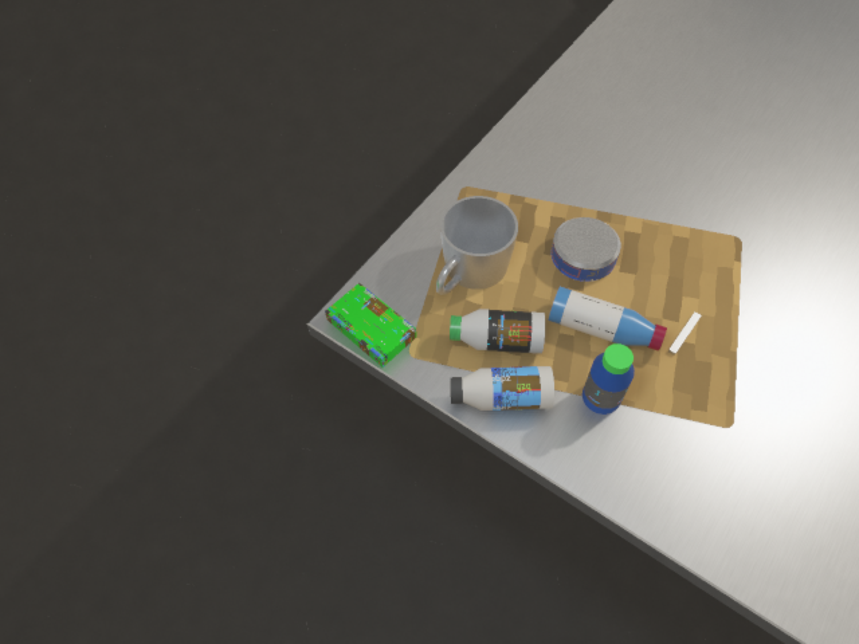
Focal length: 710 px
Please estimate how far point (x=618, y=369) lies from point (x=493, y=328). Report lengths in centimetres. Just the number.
15.5
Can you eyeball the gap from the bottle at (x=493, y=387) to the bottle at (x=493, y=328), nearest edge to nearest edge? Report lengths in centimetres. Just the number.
2.3
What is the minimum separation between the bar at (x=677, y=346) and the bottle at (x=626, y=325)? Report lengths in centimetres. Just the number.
1.2
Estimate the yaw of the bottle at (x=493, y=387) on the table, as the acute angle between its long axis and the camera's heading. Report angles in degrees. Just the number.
90
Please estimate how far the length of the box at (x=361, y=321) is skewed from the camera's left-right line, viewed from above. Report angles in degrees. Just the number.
43
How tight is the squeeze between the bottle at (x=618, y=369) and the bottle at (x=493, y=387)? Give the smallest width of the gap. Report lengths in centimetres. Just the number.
4.0
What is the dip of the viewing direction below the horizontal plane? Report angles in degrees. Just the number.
58
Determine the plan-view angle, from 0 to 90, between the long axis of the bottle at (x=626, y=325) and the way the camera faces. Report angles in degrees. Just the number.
66
